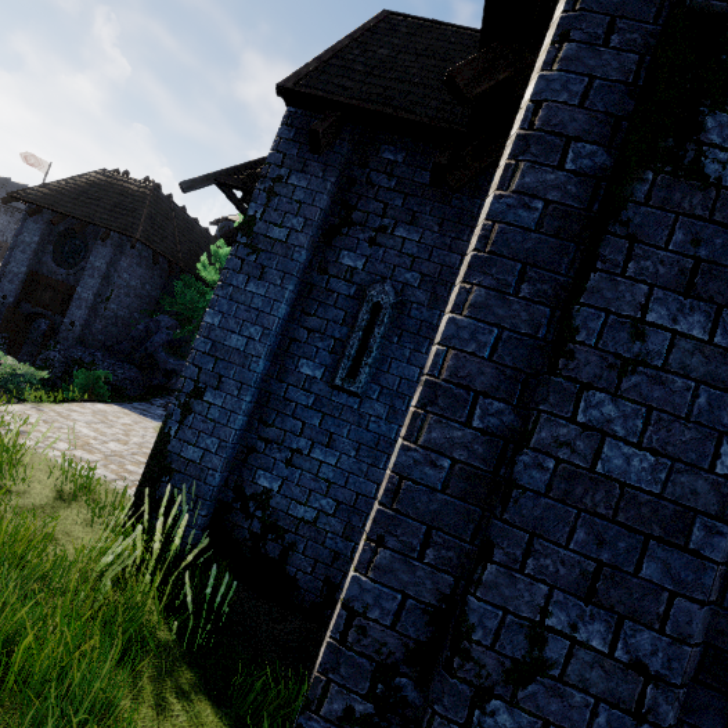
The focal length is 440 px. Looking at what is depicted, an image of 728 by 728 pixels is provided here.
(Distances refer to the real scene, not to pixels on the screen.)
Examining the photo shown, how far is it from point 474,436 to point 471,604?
2.64ft

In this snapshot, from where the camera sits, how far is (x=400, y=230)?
573cm

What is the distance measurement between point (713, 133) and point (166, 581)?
579 cm

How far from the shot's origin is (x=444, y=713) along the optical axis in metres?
1.97

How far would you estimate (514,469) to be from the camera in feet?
6.94

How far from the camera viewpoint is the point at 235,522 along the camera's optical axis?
5497 millimetres

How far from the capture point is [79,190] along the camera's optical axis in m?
21.6

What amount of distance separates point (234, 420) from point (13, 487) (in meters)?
3.09

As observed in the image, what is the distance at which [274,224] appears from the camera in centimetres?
577

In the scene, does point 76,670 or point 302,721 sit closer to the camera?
point 302,721

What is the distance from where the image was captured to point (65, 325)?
19.8 m

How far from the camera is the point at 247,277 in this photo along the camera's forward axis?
5.72 m

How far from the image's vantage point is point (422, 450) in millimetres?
2353

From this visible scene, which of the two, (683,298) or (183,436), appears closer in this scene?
(683,298)

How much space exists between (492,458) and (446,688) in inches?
43.0

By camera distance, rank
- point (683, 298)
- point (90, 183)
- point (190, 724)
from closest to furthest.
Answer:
point (683, 298)
point (190, 724)
point (90, 183)

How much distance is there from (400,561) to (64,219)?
79.4 feet

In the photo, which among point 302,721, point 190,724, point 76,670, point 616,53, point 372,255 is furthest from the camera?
point 372,255

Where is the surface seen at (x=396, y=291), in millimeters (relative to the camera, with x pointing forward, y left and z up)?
(5605, -412, 907)

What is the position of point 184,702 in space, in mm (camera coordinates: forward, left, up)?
(3248, 1349, -2552)

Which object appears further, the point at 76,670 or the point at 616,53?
the point at 76,670

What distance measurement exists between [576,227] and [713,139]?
2.27 ft

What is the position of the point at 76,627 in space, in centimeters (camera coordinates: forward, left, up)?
(342, 226, -207)
